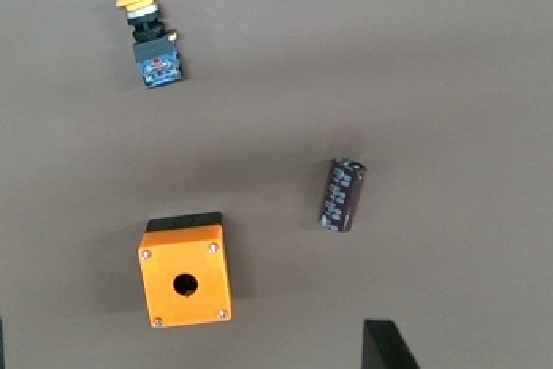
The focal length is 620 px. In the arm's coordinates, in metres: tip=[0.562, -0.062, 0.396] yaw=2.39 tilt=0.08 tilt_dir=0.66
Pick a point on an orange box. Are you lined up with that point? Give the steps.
Orange box: pixel (184, 268)
Spot straight below the gripper: (217, 92)
Gap right in the picture ≈ -0.030 m
Gap up in the picture ≈ -0.145 m
Picture right, in the arm's axes = (cos(yaw), sin(yaw)) = (cos(2.39), sin(2.39)) = (-0.731, 0.683)
Picture up, in the arm's axes = (-sin(yaw), cos(yaw)) = (-0.683, -0.731)
Move = gap right × picture right + gap up × picture up = -0.030 × (-0.731, 0.683) + (-0.145) × (-0.683, -0.731) = (0.121, 0.086) m
Goal = tip + move = (0.562, -0.062) + (0.121, 0.086) = (0.683, 0.024) m
Distance to move = √(0.121² + 0.086²) = 0.148 m
Lined up (within 0.02 m)? 0.148 ≥ 0.02, so no
